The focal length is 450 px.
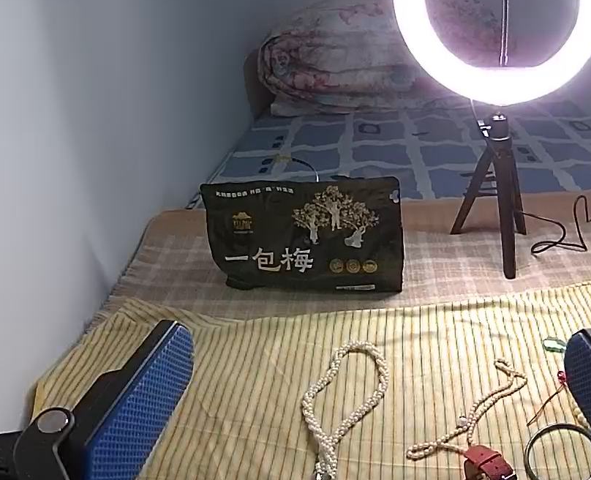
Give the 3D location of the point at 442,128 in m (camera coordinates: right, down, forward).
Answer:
(0.369, -0.283, 1.078)

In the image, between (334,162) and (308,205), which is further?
(334,162)

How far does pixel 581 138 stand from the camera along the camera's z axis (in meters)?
0.941

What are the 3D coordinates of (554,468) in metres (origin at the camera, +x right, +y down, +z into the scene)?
(0.203, 0.198, 0.294)

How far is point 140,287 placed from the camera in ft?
1.995

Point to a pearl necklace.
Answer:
(342,412)

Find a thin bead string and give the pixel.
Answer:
(473,421)

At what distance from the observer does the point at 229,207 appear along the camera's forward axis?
0.538 metres

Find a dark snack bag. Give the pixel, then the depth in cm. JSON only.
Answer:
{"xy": [306, 234], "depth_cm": 53.0}

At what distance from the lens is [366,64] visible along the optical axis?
1.182m

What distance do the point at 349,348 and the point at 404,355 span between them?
5.7 centimetres

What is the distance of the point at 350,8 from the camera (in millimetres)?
1156

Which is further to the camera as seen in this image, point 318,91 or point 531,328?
point 318,91

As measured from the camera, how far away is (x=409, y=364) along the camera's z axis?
43.3cm

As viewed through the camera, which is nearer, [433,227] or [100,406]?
[100,406]

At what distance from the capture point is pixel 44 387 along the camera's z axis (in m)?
0.431

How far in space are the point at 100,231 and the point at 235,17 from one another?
0.819 meters

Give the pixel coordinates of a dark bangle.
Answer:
[564, 459]

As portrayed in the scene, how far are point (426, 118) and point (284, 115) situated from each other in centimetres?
41.1

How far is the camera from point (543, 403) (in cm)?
35.2

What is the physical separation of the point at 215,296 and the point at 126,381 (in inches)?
19.32

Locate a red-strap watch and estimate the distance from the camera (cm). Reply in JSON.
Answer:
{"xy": [490, 478], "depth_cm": 26.0}
